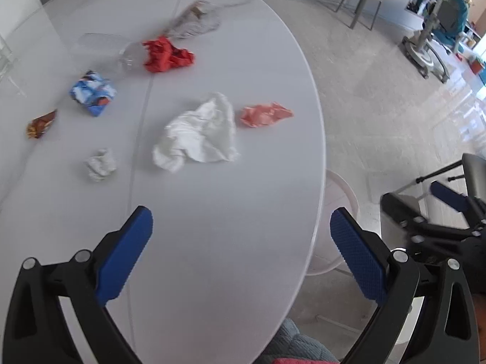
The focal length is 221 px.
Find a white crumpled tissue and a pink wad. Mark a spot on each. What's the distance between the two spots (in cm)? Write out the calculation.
White crumpled tissue: at (198, 135), depth ≈ 26.2 cm
Pink wad: at (264, 114), depth ≈ 25.6 cm
Difference in the image plane ≈ 8.2 cm
Depth difference = 26.2 - 25.6 = 0.6 cm
Distance = √(difference in the image plane² + depth difference²) = √(8.2² + 0.6²) = 8.2 cm
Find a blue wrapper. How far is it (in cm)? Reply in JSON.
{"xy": [94, 93], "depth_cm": 25.1}
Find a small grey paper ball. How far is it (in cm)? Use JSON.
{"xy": [101, 164], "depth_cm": 22.1}
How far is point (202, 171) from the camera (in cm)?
24.8
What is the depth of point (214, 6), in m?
0.384
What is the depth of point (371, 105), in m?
1.260
